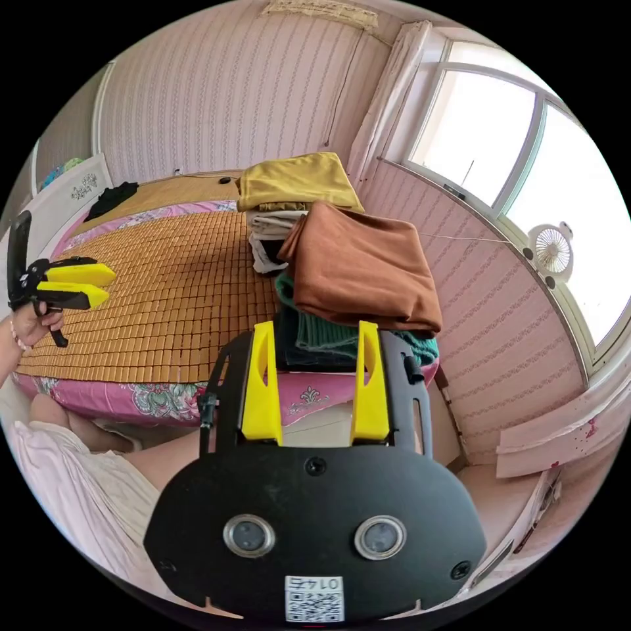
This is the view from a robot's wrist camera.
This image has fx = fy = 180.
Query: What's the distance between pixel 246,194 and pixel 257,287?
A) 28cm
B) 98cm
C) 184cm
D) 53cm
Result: A
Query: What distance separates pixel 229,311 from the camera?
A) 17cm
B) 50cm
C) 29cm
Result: B
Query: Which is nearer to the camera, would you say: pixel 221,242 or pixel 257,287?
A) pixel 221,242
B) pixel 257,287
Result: B
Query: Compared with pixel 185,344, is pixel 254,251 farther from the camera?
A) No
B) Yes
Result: B
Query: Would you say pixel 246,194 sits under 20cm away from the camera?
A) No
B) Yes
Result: A
